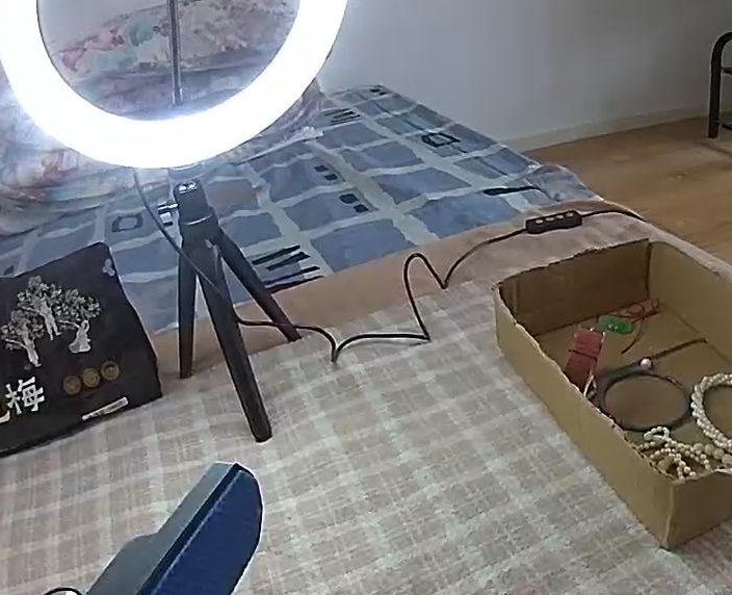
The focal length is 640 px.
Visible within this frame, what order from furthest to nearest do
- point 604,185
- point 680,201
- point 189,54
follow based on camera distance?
point 604,185 > point 680,201 > point 189,54

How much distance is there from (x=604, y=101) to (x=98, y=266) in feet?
6.226

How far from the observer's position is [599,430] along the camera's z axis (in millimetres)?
370

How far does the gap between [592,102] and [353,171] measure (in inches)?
49.95

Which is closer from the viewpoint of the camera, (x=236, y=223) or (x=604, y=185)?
(x=236, y=223)

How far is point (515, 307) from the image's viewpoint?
533 millimetres

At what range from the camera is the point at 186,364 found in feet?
1.966

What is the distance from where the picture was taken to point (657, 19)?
1893 millimetres

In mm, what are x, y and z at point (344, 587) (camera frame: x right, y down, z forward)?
(-20, 175, 365)

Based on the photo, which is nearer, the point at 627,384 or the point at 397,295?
the point at 627,384

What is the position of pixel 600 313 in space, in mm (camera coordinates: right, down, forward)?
(211, 15, 552)

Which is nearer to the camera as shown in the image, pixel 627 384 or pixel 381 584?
pixel 381 584

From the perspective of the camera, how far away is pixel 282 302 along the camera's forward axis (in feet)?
2.237

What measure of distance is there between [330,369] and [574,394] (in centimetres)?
23.7

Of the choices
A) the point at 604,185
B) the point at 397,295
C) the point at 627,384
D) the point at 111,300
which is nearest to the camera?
the point at 627,384

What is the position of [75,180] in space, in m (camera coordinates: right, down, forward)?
(-0.563, -0.212, 1.120)

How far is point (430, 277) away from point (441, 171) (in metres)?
0.391

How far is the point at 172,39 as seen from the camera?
16.51 inches

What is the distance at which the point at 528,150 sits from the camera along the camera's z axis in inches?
78.09

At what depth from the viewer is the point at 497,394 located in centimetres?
49.6

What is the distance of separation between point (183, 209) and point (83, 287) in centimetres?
12.3

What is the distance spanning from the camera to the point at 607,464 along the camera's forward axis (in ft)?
1.248

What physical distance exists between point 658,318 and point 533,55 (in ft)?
5.068
